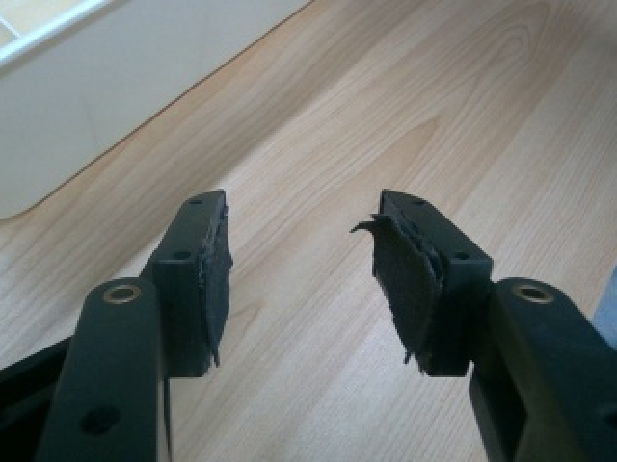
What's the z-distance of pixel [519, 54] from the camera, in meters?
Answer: The depth is 0.275 meters.
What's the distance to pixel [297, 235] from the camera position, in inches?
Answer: Pixel [297, 235] sits about 7.3 inches away.
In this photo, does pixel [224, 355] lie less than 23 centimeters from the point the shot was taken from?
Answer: Yes
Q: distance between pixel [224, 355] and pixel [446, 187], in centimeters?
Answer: Roughly 13.7 centimeters in a straight line.
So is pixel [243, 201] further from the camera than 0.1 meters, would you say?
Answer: Yes
